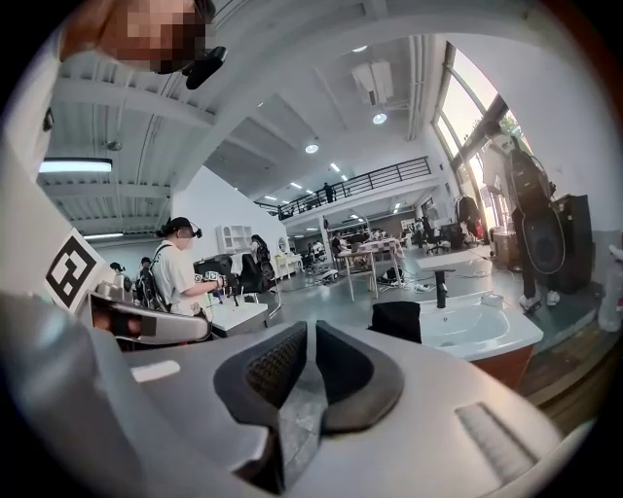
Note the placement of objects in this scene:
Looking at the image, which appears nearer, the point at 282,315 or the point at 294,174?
the point at 282,315

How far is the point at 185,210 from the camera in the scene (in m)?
2.076

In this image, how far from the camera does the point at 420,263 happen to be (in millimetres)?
3022

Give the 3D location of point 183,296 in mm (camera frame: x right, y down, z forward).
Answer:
(-846, 314, 772)

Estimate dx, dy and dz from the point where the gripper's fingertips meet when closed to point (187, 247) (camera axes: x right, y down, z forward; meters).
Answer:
(-0.912, -0.064, 0.800)

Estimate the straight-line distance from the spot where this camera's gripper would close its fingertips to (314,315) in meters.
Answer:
1.963

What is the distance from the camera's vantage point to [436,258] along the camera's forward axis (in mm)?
3026

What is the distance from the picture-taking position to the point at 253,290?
201.4cm

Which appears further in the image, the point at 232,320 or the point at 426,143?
the point at 426,143

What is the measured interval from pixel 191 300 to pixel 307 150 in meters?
6.466

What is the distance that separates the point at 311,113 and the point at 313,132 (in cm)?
103.4

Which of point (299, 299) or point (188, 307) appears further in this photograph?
point (299, 299)

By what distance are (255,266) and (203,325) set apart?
78.20 inches

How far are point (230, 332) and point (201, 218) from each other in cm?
308.8

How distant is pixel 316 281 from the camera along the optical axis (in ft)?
12.254

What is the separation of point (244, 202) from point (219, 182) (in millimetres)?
980

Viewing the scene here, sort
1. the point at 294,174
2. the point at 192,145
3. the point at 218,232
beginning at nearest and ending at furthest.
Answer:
the point at 192,145, the point at 218,232, the point at 294,174

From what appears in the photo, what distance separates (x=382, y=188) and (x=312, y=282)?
4869 mm

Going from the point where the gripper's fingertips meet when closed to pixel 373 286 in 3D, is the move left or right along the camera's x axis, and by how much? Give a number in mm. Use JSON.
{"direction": "right", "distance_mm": 1002}

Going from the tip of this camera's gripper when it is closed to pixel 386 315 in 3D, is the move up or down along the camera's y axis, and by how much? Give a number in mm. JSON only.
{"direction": "down", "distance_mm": 195}

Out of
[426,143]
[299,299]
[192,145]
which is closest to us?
[192,145]

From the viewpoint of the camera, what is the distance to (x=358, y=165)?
6.170m

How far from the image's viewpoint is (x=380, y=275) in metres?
2.829

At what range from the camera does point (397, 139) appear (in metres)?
5.012

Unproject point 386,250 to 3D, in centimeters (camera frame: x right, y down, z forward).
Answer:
(112.7, 2.2, 203.8)

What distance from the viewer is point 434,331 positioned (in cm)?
42.1

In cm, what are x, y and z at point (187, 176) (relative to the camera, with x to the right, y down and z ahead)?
(-192.7, -113.4, 175.7)
